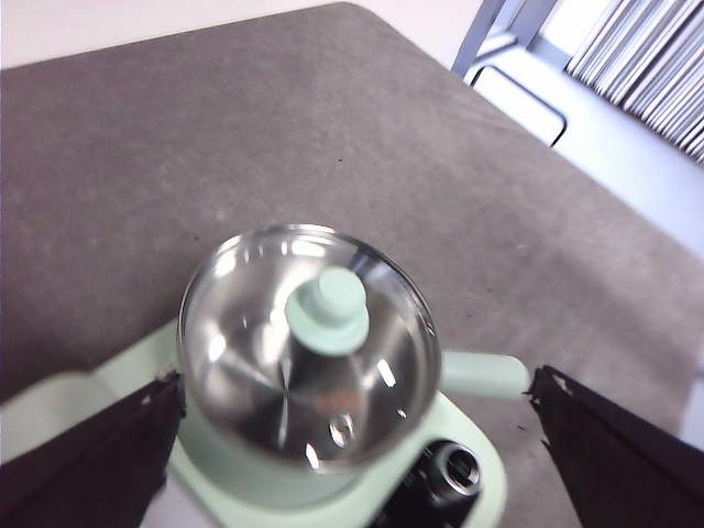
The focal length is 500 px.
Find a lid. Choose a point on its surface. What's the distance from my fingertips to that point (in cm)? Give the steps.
Where the fingertips would meet: pixel (364, 384), depth ≈ 12.3 cm
Lid: pixel (309, 343), depth ≈ 27.0 cm
Forward = object depth - fingertip depth = 27.0 - 12.3 = 14.7 cm
Right of the fingertips ≈ -2.8 cm
Down from the fingertips ≈ 1.3 cm
Total distance = √(forward² + right² + down²) = √(14.7² + (-2.8)² + 1.3²) = 15.0 cm
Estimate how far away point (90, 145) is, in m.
0.51
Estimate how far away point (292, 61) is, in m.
0.73
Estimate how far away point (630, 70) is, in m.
2.98
